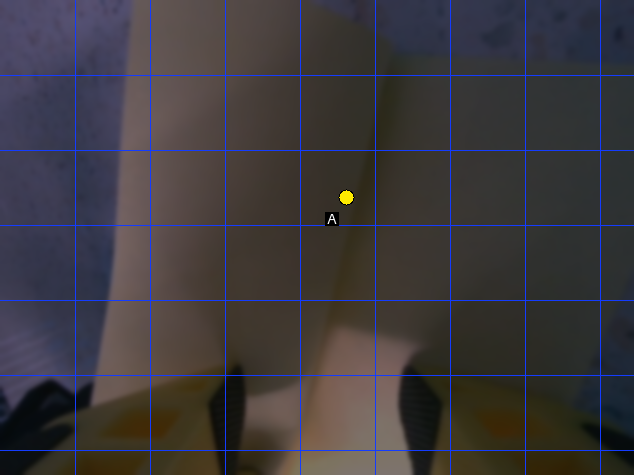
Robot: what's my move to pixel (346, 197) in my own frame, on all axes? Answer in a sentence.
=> The move is 0.5 cm right, 4.5 cm up and 0.8 cm forward.
